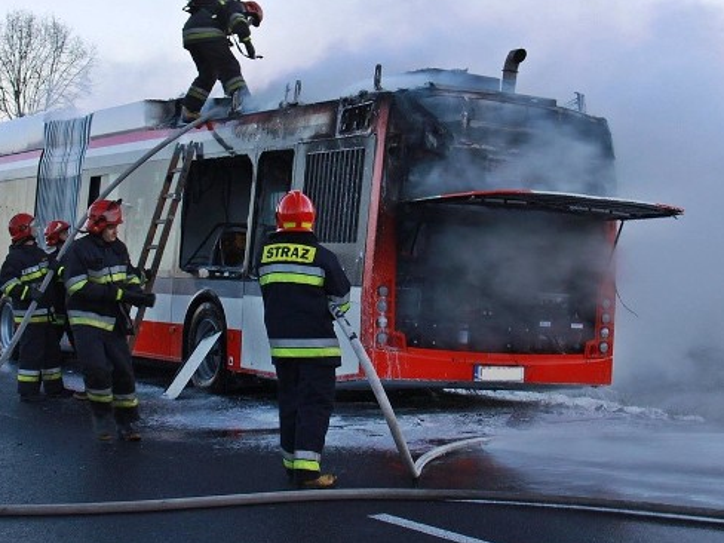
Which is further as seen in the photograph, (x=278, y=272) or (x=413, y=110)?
(x=413, y=110)

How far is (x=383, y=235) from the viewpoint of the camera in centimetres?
1024

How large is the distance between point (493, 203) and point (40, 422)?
4237 mm

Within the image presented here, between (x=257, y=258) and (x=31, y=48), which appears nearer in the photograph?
(x=257, y=258)

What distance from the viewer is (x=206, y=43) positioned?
44.0 feet

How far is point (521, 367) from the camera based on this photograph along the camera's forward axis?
35.3 ft

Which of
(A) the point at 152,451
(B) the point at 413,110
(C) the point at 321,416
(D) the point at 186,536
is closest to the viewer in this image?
(D) the point at 186,536

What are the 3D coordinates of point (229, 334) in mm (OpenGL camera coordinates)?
(-1321, -626, -11899)

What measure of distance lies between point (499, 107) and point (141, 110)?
5127mm

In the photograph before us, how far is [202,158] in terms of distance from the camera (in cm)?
1278

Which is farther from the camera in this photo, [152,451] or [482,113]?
[482,113]

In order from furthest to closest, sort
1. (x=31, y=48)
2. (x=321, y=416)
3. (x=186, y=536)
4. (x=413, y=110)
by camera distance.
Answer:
(x=31, y=48)
(x=413, y=110)
(x=321, y=416)
(x=186, y=536)

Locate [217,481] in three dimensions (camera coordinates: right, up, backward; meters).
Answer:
(-0.89, -1.29, -7.40)

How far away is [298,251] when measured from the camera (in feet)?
23.8

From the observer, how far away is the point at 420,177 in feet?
33.9

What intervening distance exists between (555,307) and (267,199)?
3.07 metres

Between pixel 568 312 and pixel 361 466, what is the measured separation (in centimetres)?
392

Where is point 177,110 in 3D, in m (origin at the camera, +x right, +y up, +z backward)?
(-2.17, 1.89, -13.94)

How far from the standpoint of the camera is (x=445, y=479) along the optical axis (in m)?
7.34

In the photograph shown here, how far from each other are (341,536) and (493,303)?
5.17m

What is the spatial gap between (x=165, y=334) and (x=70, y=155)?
11.8 ft

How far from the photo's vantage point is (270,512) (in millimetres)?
6497

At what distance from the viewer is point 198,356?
11922 mm
